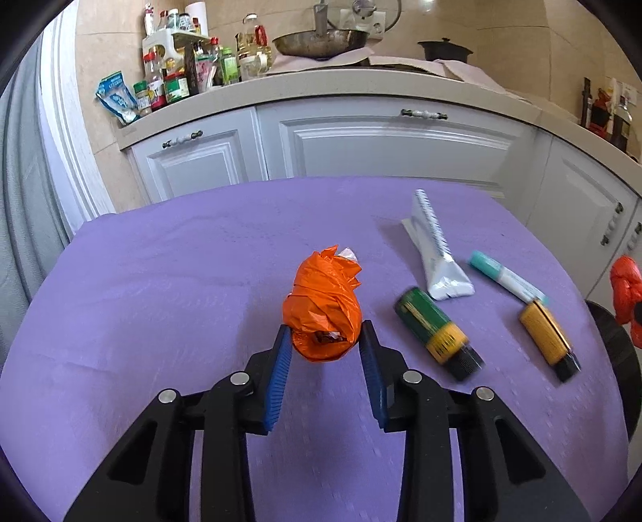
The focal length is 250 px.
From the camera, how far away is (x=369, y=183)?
30.9 cm

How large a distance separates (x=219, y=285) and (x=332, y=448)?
0.502 ft

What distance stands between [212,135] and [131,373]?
0.545m

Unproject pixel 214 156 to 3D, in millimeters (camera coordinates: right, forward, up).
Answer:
(-265, 533, 261)

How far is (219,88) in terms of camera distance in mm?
418

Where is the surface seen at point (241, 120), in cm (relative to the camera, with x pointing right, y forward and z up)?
(-18.3, 48.0, 32.3)

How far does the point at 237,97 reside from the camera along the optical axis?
439 millimetres

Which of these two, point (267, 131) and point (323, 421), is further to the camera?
point (267, 131)

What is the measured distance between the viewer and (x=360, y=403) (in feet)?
0.393

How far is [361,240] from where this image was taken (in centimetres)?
22.6

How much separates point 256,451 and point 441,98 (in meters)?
0.661

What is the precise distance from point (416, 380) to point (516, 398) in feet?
0.353

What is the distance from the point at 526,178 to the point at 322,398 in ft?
2.788

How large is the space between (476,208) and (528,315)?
6.84 inches

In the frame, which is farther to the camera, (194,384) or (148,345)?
(148,345)

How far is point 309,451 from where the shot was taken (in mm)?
101

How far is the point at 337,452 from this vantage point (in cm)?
10.0

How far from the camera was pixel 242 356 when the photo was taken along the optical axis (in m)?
0.147

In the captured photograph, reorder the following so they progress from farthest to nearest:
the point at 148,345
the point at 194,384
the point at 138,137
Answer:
1. the point at 138,137
2. the point at 148,345
3. the point at 194,384

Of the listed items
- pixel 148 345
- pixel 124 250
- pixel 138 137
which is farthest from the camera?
pixel 138 137

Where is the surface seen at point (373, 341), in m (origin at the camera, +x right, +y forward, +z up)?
(0.022, 0.096, -0.033)

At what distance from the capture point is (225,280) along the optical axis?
0.200 m

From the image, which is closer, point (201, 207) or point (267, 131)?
point (201, 207)
